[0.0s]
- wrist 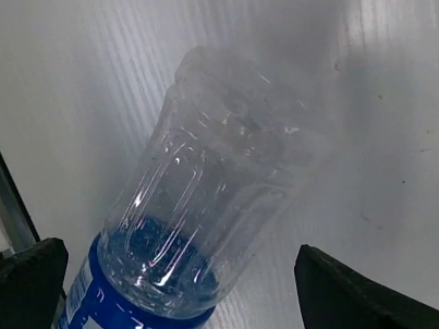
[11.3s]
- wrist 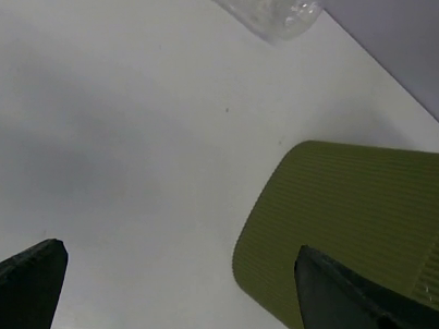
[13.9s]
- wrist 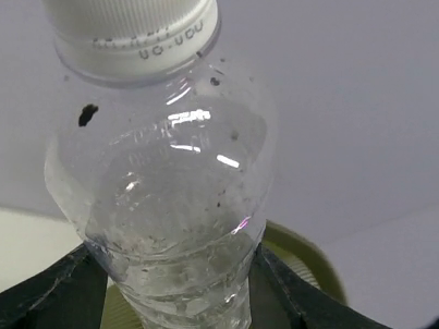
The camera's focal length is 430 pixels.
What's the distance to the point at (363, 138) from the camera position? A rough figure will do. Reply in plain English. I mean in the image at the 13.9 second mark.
0.54 m or so.
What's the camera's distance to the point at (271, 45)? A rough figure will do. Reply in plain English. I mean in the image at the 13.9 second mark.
0.37 m, roughly.
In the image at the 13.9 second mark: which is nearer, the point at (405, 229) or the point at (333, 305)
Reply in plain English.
The point at (333, 305) is the nearer one.
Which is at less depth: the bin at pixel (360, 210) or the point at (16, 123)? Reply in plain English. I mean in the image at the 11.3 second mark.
The point at (16, 123), it seems.
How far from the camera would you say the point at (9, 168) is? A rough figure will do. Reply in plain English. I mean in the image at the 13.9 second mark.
Roughly 0.48 m.
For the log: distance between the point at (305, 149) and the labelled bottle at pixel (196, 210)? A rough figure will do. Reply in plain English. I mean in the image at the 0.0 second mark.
Roughly 0.06 m in a straight line.
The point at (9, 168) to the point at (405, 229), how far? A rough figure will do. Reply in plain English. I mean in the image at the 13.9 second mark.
Around 0.68 m.
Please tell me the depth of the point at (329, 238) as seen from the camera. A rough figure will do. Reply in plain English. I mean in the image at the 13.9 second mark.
Its depth is about 0.89 m.
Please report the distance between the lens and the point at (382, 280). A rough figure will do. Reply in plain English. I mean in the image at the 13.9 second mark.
The depth is 0.80 m.
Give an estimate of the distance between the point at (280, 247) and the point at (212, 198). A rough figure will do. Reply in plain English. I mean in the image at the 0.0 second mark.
Best guess: 0.04 m.
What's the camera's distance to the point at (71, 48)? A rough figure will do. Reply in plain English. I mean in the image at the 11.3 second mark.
That's 0.33 m.
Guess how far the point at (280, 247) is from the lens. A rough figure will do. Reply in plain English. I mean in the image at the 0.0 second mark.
Estimated at 0.21 m.
